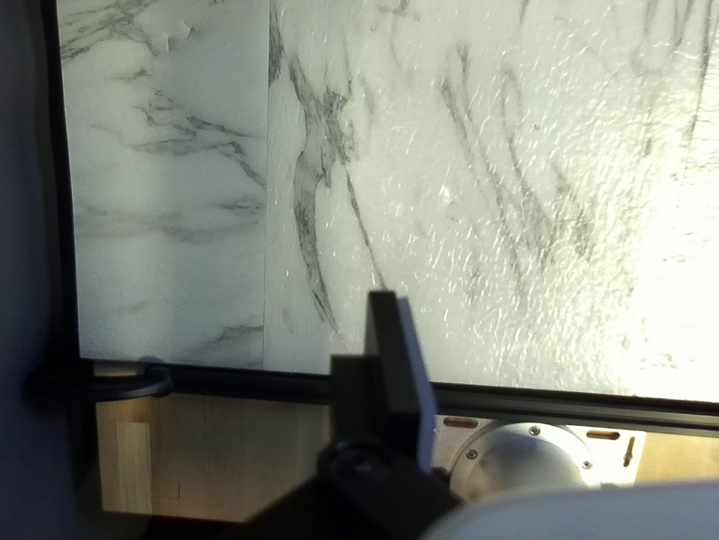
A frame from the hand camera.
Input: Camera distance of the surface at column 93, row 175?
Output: about 57.2 cm
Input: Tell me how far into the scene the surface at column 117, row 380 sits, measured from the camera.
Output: about 60.1 cm
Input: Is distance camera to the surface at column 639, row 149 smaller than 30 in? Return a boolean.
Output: true
